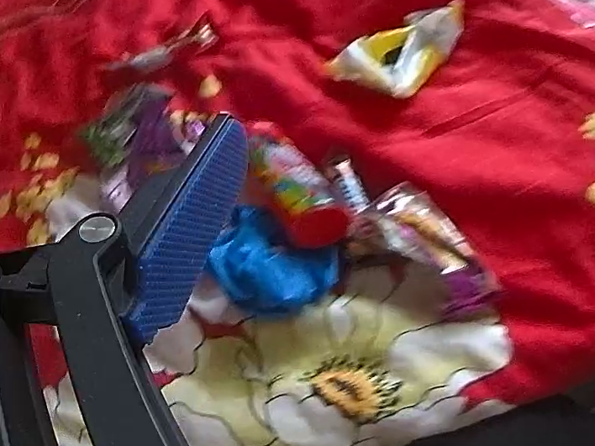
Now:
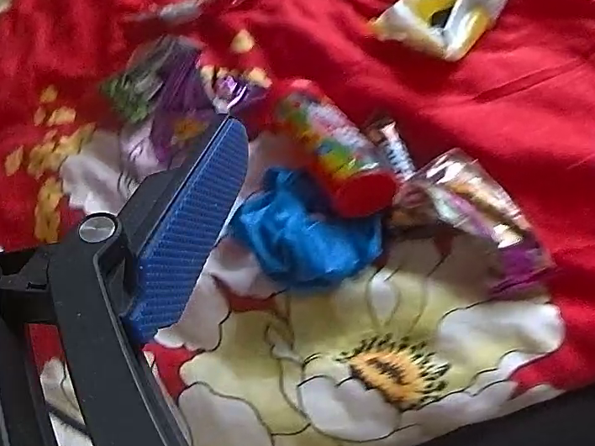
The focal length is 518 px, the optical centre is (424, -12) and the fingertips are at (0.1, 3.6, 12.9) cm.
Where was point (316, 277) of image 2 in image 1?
[276, 305]
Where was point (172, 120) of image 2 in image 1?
[146, 163]
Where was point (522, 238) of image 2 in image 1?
[466, 265]
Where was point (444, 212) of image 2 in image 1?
[393, 242]
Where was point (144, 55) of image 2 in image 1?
[118, 103]
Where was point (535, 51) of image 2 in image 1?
[485, 84]
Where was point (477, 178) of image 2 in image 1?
[425, 209]
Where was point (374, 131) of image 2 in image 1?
[330, 168]
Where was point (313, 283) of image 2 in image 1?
[274, 310]
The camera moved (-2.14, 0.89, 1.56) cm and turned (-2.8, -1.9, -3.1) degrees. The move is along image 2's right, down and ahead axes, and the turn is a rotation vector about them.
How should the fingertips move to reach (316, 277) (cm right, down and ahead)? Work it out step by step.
Match in image 1: (276, 305)
Lens distortion: too large to triangulate
Depth ≈ 18.0 cm
Right of the camera ≈ -4.3 cm
Down from the camera ≈ 11.6 cm
From the fingertips = (right, down, depth) − fingertips = (-4.3, 11.6, 18.0) − (0.1, 3.6, 12.9) = (-4.4, 8.0, 5.1) cm
Between the fingers? no
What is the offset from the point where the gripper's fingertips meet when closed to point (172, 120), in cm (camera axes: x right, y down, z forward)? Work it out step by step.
Match in image 1: (146, 163)
Lens distortion: too large to triangulate
Depth ≈ 25.6 cm
Right of the camera ≈ -14.0 cm
Down from the camera ≈ 7.3 cm
From the fingertips = (right, down, depth) − fingertips = (-14.0, 7.3, 25.6) − (0.1, 3.6, 12.9) = (-14.1, 3.7, 12.7) cm
Between the fingers? no
